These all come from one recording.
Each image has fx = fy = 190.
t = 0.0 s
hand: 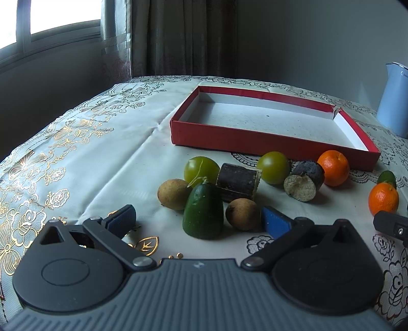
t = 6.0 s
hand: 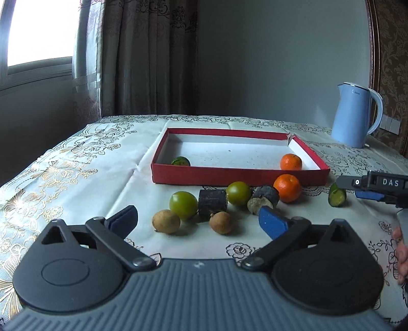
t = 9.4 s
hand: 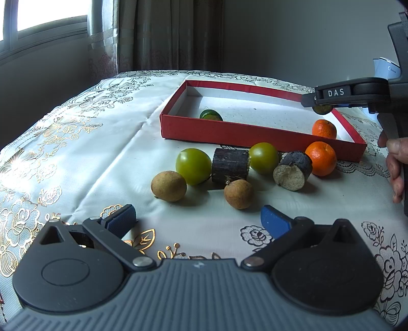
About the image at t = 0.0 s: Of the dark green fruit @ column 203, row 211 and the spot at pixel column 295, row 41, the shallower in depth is the dark green fruit @ column 203, row 211.
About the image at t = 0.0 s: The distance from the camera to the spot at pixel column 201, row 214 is 124 mm.
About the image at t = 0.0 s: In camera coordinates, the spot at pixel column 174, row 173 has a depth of 197 mm.
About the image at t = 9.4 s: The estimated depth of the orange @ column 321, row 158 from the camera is 181 mm.
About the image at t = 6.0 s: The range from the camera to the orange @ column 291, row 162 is 305 mm.
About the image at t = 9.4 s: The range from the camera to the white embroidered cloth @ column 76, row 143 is 231 mm.
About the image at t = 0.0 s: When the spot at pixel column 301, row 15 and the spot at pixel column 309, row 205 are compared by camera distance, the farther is the spot at pixel column 301, row 15.
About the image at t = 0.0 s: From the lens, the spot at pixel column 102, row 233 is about 78 mm away.
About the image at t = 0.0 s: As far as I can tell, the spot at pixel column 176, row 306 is 40 mm from the camera.
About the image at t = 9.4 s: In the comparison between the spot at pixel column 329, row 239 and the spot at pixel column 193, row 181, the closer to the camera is the spot at pixel column 329, row 239.
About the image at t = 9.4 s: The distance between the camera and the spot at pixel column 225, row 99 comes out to 359 mm.
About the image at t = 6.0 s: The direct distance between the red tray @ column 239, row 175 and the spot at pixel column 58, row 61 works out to 861 mm.
